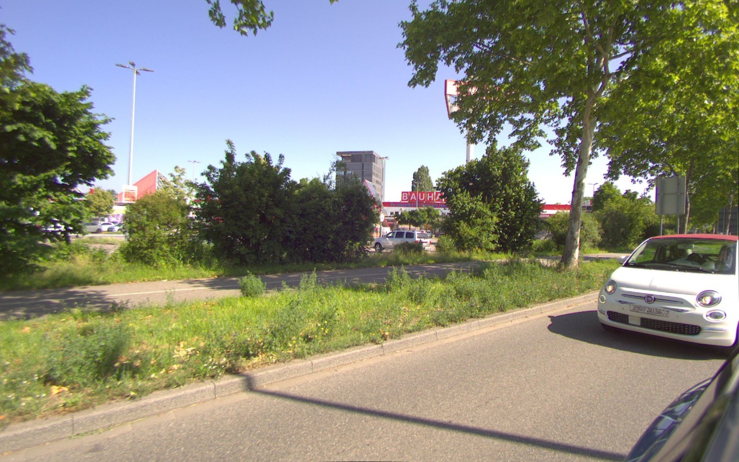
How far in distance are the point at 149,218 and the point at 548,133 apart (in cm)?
1623

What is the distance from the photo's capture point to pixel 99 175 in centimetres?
1073

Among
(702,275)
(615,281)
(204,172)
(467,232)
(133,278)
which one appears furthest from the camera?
(467,232)

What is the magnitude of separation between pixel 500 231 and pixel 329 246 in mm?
12494

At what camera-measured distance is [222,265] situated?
40.9ft

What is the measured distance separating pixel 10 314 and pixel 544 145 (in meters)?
18.2

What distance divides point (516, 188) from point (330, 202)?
1283 cm

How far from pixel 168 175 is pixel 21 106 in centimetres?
2362

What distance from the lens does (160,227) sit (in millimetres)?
11293

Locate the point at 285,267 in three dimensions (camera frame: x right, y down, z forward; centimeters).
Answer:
(-266, 132, 1280)

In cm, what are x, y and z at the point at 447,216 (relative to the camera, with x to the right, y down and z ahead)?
(473, -54, 2187)

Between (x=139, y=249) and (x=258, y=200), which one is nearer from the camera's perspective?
(x=139, y=249)

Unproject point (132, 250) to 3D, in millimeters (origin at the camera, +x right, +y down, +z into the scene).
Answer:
(-7212, 724, 11854)

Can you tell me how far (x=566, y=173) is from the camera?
51.8 feet

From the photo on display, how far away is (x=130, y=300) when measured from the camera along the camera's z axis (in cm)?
748

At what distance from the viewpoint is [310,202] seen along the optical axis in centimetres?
1459

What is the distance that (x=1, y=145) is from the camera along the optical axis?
28.2ft

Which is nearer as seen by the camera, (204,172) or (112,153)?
(112,153)

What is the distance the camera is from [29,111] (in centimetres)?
819

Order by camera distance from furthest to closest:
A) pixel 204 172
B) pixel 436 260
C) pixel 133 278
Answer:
pixel 436 260 → pixel 204 172 → pixel 133 278

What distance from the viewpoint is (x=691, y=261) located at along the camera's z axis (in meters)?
6.32

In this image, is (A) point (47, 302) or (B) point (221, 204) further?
(B) point (221, 204)

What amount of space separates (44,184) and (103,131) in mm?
2016
